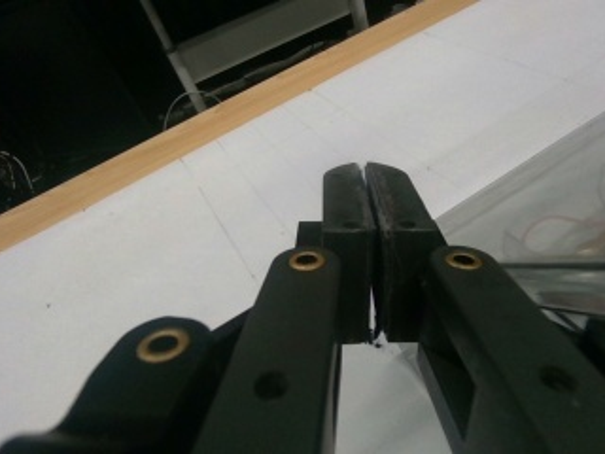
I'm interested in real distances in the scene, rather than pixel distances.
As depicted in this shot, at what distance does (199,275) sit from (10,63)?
5.178 ft

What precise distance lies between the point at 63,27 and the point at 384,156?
4.679 feet

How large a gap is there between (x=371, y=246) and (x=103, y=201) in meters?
0.284

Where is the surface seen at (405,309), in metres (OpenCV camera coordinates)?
(0.022, 0.018, 0.087)

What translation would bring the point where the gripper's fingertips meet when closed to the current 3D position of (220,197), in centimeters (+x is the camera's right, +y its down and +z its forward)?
(-6.9, -1.5, 17.5)

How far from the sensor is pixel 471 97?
27.8cm

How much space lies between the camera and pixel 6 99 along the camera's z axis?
1514mm

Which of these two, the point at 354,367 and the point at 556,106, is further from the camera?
the point at 556,106

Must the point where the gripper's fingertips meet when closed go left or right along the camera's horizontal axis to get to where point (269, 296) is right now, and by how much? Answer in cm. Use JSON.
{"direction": "left", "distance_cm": 2.0}

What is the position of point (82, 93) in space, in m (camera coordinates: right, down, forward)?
(-0.746, -0.455, 1.470)

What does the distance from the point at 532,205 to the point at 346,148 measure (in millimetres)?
125

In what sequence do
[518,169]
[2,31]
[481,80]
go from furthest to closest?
1. [2,31]
2. [481,80]
3. [518,169]

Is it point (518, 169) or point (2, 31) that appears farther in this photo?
point (2, 31)

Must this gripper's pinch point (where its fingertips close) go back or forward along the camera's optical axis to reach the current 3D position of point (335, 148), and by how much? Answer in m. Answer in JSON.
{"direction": "forward", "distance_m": 0.176}

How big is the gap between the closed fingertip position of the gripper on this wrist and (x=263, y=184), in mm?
178

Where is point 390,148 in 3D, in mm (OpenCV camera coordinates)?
(58, -51, 265)

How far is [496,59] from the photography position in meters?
0.301

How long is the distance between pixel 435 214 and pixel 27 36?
5.151ft

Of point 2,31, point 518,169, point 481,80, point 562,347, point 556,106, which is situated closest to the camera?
point 562,347

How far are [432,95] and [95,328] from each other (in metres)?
0.263

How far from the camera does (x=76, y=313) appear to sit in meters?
0.246

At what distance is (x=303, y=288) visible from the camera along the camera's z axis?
72 millimetres

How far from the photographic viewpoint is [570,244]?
0.178 metres

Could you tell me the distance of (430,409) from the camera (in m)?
0.150

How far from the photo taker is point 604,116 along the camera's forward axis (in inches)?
8.92

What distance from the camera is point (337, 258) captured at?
81 mm

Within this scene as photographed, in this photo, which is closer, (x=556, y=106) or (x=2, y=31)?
(x=556, y=106)
